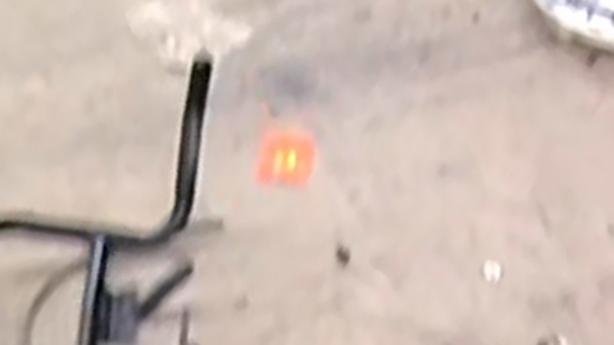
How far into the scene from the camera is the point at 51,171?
1093mm

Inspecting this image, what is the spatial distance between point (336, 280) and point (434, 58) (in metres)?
0.355

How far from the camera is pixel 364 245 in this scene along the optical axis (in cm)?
103.8

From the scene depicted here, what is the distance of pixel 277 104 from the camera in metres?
1.176

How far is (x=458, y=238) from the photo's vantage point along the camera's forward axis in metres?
1.037

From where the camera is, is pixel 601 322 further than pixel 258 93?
No

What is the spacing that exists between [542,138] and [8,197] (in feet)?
1.691

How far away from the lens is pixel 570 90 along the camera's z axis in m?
1.208

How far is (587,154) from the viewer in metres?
1.112

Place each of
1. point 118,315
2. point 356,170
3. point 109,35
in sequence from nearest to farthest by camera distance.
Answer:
point 118,315, point 356,170, point 109,35

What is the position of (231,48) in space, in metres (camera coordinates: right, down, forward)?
(-0.081, -0.134, 1.231)

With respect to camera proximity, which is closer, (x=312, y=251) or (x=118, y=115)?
(x=312, y=251)

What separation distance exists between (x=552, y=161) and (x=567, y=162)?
1.5 centimetres

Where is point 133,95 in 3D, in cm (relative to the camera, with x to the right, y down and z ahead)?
(-18.0, -8.0, 118.5)

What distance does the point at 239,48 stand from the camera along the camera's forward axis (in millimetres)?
1238

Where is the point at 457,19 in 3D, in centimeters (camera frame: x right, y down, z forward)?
(16.9, -17.3, 128.2)

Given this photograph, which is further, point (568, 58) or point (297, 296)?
point (568, 58)

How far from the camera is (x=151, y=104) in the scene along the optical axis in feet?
3.860

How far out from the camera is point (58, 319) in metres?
0.935

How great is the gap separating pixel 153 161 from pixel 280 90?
0.535 ft

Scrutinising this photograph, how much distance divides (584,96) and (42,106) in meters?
0.564

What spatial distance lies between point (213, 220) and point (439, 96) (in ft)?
1.016

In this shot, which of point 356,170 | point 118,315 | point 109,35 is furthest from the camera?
point 109,35
